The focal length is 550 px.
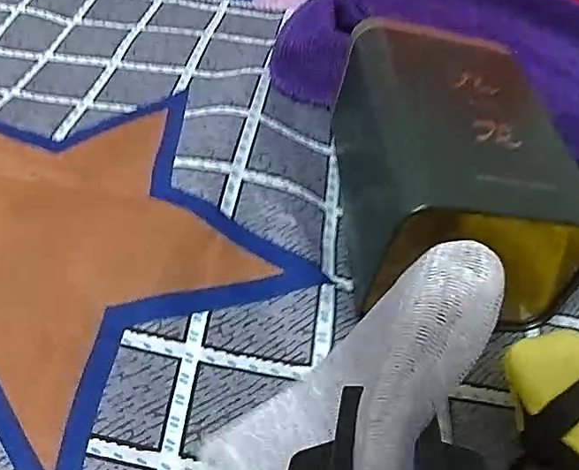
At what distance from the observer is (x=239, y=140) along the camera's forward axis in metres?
0.234

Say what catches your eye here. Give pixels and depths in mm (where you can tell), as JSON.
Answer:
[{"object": "white mesh bag", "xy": [437, 307]}, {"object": "dark green tin", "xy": [454, 147], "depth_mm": 166}, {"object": "purple towel", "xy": [525, 59]}]

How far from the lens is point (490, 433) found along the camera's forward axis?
0.168 meters

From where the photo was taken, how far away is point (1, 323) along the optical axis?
0.166 metres

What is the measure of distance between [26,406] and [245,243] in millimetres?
98

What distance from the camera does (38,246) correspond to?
0.188m

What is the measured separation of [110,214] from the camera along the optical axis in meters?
0.203

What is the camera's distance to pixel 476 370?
18.3cm

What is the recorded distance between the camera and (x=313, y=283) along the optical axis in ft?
0.643

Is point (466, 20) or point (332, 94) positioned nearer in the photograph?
point (332, 94)

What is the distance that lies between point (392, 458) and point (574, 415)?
89 millimetres

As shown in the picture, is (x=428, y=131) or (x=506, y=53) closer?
(x=428, y=131)

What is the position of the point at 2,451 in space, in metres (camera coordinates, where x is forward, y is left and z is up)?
(0.139, 0.090, -0.062)

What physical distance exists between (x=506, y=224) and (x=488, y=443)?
2.95 inches

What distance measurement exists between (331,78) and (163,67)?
0.090 meters

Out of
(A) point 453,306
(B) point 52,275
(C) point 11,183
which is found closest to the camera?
(A) point 453,306

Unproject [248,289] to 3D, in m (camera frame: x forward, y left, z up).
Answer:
(0.191, 0.014, -0.019)

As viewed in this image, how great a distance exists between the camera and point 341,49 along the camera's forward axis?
9.91 inches
